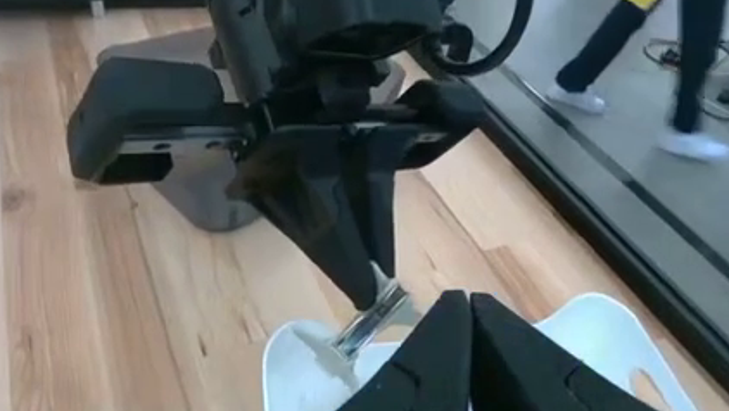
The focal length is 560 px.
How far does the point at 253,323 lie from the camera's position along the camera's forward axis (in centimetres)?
35.1

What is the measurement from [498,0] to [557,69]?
80.6cm

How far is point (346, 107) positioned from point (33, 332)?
8.84 inches

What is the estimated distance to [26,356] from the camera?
31.6cm

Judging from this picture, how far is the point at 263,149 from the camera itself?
0.227 m

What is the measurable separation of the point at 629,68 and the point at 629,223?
4.514ft

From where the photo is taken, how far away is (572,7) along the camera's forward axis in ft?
11.458

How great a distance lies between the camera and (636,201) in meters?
2.073

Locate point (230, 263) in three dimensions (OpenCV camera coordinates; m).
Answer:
(-0.088, 0.039, 0.384)

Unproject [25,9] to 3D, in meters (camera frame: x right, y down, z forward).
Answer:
(-0.333, -0.193, 0.586)

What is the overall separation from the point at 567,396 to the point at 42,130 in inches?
19.14

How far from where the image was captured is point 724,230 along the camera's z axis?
79.20 inches

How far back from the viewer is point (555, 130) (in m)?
2.368

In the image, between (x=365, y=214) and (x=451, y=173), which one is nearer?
(x=365, y=214)

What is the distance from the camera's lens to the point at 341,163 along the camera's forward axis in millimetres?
258

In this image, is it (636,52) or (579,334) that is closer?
(579,334)

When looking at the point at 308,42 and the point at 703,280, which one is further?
the point at 703,280

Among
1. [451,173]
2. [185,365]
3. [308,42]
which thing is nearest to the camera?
[308,42]

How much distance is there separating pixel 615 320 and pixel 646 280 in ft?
0.460

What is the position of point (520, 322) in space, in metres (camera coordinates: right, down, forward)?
(0.025, 0.018, 0.086)

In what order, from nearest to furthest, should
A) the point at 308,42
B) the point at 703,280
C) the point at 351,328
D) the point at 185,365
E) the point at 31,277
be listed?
the point at 308,42 → the point at 351,328 → the point at 185,365 → the point at 31,277 → the point at 703,280

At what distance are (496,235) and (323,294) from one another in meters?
0.153

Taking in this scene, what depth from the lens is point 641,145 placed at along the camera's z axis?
237.9 cm
